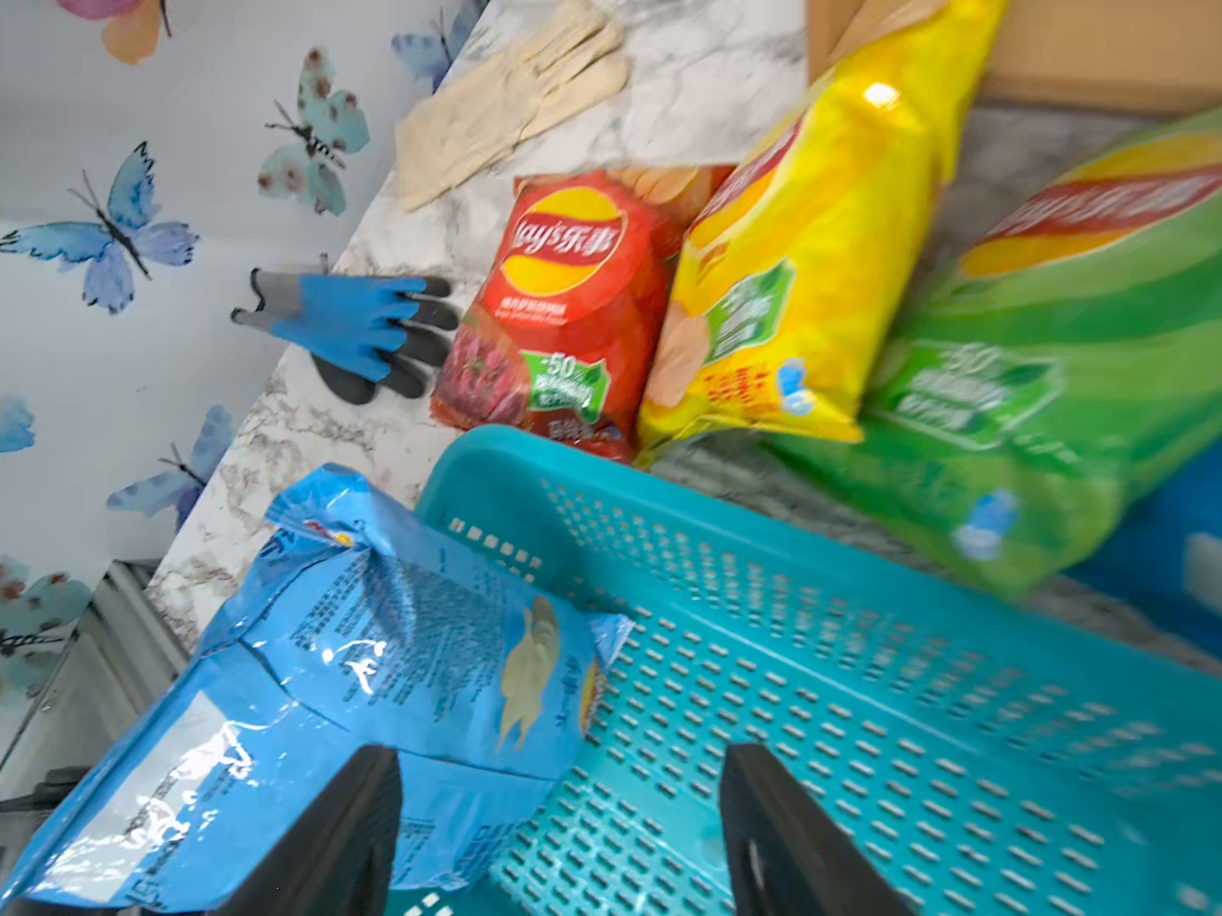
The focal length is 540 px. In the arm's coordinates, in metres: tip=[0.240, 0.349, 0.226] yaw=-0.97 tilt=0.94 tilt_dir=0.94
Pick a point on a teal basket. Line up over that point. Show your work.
Teal basket: at (1071, 792)
Going straight down, the gripper lands at: (718, 743)
Offset right in the picture ≈ 0.137 m
Offset up in the picture ≈ -0.014 m
Picture right, in the arm's axes = (cos(yaw), sin(yaw)) = (cos(-0.97), sin(-0.97)) = (0.565, -0.825)
Picture up, in the arm's axes = (-sin(yaw), cos(yaw)) = (0.825, 0.565)
Move = offset right × picture right + offset up × picture up = 0.137 × (0.565, -0.825) + (-0.014) × (0.825, 0.565) = (0.066, -0.121) m
Target = tip + move = (0.240, 0.349) + (0.066, -0.121) = (0.306, 0.228) m
Length of the move = √(0.066² + (-0.121)²) = 0.138 m
Lined up already (within 0.02 m)? 0.138 ≥ 0.02, so no
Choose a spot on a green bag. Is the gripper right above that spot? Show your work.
Green bag: at (1113, 327)
Going straight down, the gripper lands at: (718, 743)
Offset right in the picture ≈ 0.148 m
Offset up in the picture ≈ 0.117 m
Picture right, in the arm's axes = (cos(yaw), sin(yaw)) = (cos(-0.97), sin(-0.97)) = (0.565, -0.825)
Picture up, in the arm's axes = (-sin(yaw), cos(yaw)) = (0.825, 0.565)
Move = offset right × picture right + offset up × picture up = 0.148 × (0.565, -0.825) + 0.117 × (0.825, 0.565) = (0.180, -0.056) m
Target = tip + move = (0.240, 0.349) + (0.180, -0.056) = (0.420, 0.293) m
Length of the move = √(0.180² + (-0.056)²) = 0.189 m
Lined up (within 0.02 m)? 0.189 ≥ 0.02, so no
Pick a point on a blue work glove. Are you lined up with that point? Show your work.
Blue work glove: at (358, 321)
Going straight down, the gripper lands at: (718, 743)
Offset right in the picture ≈ -0.267 m
Offset up in the picture ≈ 0.308 m
Picture right, in the arm's axes = (cos(yaw), sin(yaw)) = (cos(-0.97), sin(-0.97)) = (0.565, -0.825)
Picture up, in the arm's axes = (-sin(yaw), cos(yaw)) = (0.825, 0.565)
Move = offset right × picture right + offset up × picture up = -0.267 × (0.565, -0.825) + 0.308 × (0.825, 0.565) = (0.103, 0.394) m
Target = tip + move = (0.240, 0.349) + (0.103, 0.394) = (0.343, 0.743) m
Length of the move = √(0.103² + 0.394²) = 0.407 m
Lined up (within 0.02 m)? 0.407 ≥ 0.02, so no
